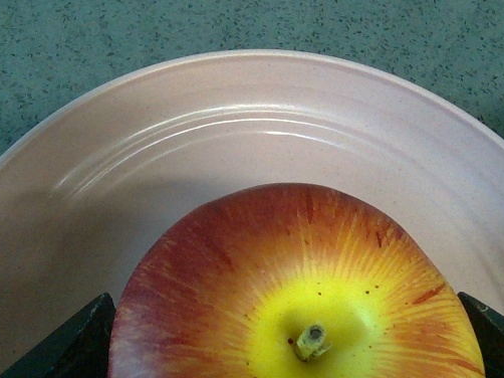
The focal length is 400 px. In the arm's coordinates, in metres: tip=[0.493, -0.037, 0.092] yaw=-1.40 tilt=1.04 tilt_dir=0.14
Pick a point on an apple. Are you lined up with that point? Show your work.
Apple: at (286, 320)
Where the gripper would land if lowered vertically: (275, 299)
Offset right in the image ≈ -0.003 m
Offset up in the image ≈ -0.014 m
Image right, in the arm's axes = (cos(yaw), sin(yaw)) = (cos(-1.40), sin(-1.40)) = (0.170, -0.985)
Image up, in the arm's axes = (-sin(yaw), cos(yaw)) = (0.985, 0.170)
Move = offset right × image right + offset up × image up = -0.003 × (0.170, -0.985) + (-0.014) × (0.985, 0.170) = (-0.014, 0.001) m
New position = tip + move = (0.493, -0.037) + (-0.014, 0.001) = (0.479, -0.036) m
Distance to move = √((-0.014)² + 0.001²) = 0.014 m
Lined up (within 0.02 m)? 0.014 < 0.02, so yes
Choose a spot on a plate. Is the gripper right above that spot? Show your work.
Plate: at (52, 231)
Where the gripper would land if lowered vertically: (275, 299)
Offset right in the image ≈ -0.068 m
Offset up in the image ≈ 0.025 m
Image right, in the arm's axes = (cos(yaw), sin(yaw)) = (cos(-1.40), sin(-1.40)) = (0.170, -0.985)
Image up, in the arm's axes = (-sin(yaw), cos(yaw)) = (0.985, 0.170)
Move = offset right × image right + offset up × image up = -0.068 × (0.170, -0.985) + 0.025 × (0.985, 0.170) = (0.013, 0.071) m
New position = tip + move = (0.493, -0.037) + (0.013, 0.071) = (0.506, 0.034) m
Distance to move = √(0.013² + 0.071²) = 0.072 m
Lined up (within 0.02 m)? 0.072 ≥ 0.02, so no
